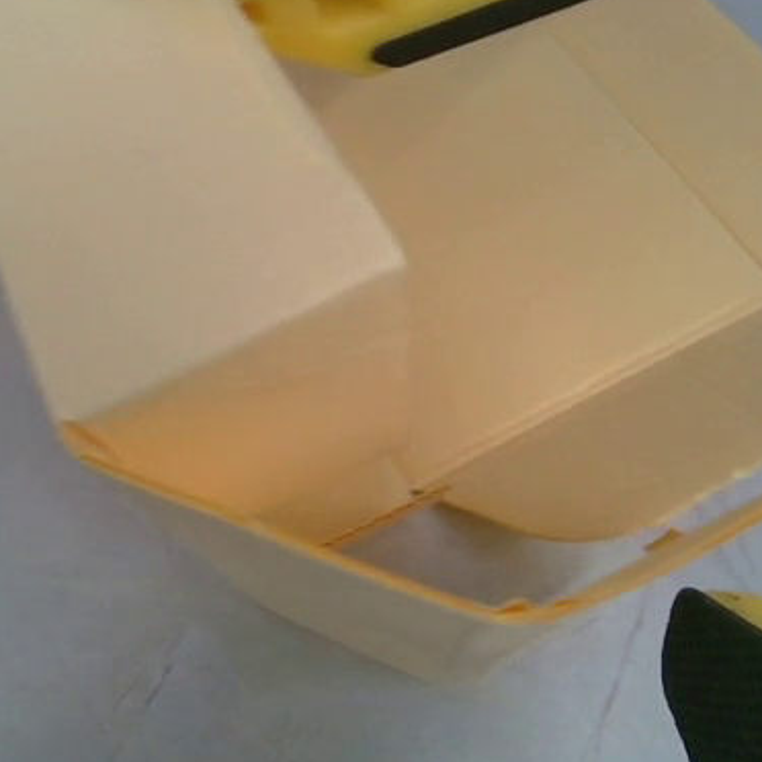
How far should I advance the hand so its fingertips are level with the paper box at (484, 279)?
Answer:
0.113 meters
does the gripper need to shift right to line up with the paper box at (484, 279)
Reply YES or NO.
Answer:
YES
